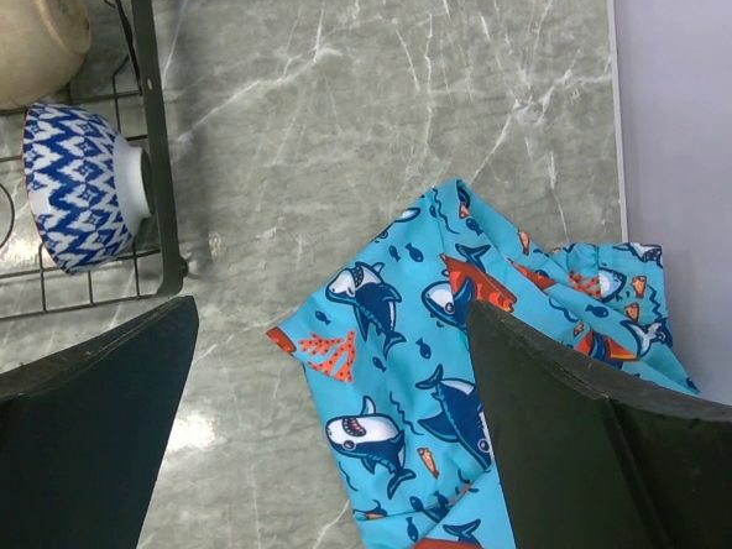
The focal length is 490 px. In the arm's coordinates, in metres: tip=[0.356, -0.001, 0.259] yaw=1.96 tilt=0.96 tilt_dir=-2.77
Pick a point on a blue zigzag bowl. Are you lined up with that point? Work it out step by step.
Blue zigzag bowl: at (84, 172)
Where the gripper would land if lowered straight down: (335, 299)
Error right in the picture: about -0.149 m
Error up in the picture: about 0.075 m
Picture right, in the arm's axes = (cos(yaw), sin(yaw)) = (cos(1.96), sin(1.96)) = (-0.379, 0.925)
Picture up, in the arm's axes = (-sin(yaw), cos(yaw)) = (-0.925, -0.379)
Move = error right * picture right + error up * picture up = -0.149 * (-0.379, 0.925) + 0.075 * (-0.925, -0.379) = (-0.013, -0.166) m
Target = tip + move = (0.356, -0.001) + (-0.013, -0.166) = (0.343, -0.167) m
Distance to move = sqrt((-0.013)^2 + (-0.166)^2) = 0.167 m
Lined up (within 0.02 m)? 0.167 >= 0.02, so no
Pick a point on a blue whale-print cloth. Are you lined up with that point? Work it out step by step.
Blue whale-print cloth: at (378, 339)
Where the gripper would land if lowered straight down: (335, 299)
Error right in the picture: about 0.034 m
Error up in the picture: about -0.031 m
Picture right, in the arm's axes = (cos(yaw), sin(yaw)) = (cos(1.96), sin(1.96)) = (-0.379, 0.925)
Picture up, in the arm's axes = (-sin(yaw), cos(yaw)) = (-0.925, -0.379)
Move = error right * picture right + error up * picture up = 0.034 * (-0.379, 0.925) + (-0.031) * (-0.925, -0.379) = (0.016, 0.043) m
Target = tip + move = (0.356, -0.001) + (0.016, 0.043) = (0.372, 0.042) m
Distance to move = sqrt(0.016^2 + 0.043^2) = 0.046 m
Lined up (within 0.02 m)? 0.046 >= 0.02, so no
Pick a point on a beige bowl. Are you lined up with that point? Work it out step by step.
Beige bowl: at (16, 35)
Where the gripper would land if lowered straight down: (335, 299)
Error right in the picture: about -0.200 m
Error up in the picture: about 0.164 m
Picture right, in the arm's axes = (cos(yaw), sin(yaw)) = (cos(1.96), sin(1.96)) = (-0.379, 0.925)
Picture up, in the arm's axes = (-sin(yaw), cos(yaw)) = (-0.925, -0.379)
Move = error right * picture right + error up * picture up = -0.200 * (-0.379, 0.925) + 0.164 * (-0.925, -0.379) = (-0.076, -0.247) m
Target = tip + move = (0.356, -0.001) + (-0.076, -0.247) = (0.280, -0.248) m
Distance to move = sqrt((-0.076)^2 + (-0.247)^2) = 0.258 m
Lined up (within 0.02 m)? 0.258 >= 0.02, so no
